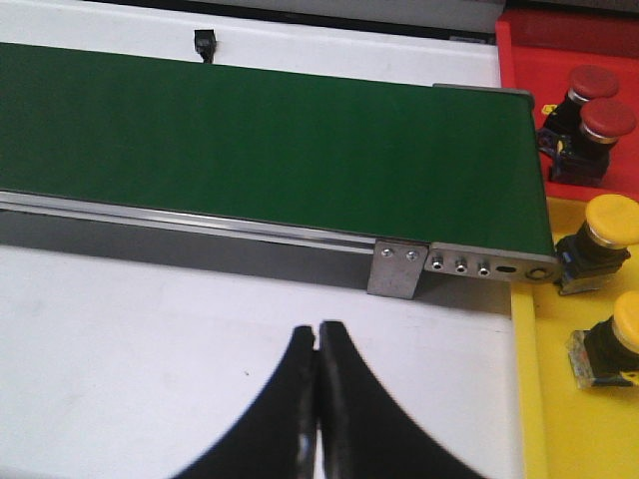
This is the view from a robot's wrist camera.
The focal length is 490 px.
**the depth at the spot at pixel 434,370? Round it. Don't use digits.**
thirty-three centimetres

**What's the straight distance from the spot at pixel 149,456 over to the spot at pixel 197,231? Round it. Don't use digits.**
fourteen centimetres

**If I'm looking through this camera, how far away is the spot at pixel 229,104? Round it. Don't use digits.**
thirty-seven centimetres

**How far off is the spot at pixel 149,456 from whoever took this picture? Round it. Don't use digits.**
thirty centimetres

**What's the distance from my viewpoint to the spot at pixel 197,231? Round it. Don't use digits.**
thirty-two centimetres

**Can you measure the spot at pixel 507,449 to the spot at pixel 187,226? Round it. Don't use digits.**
twenty-four centimetres

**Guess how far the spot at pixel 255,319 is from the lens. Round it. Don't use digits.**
thirty-five centimetres

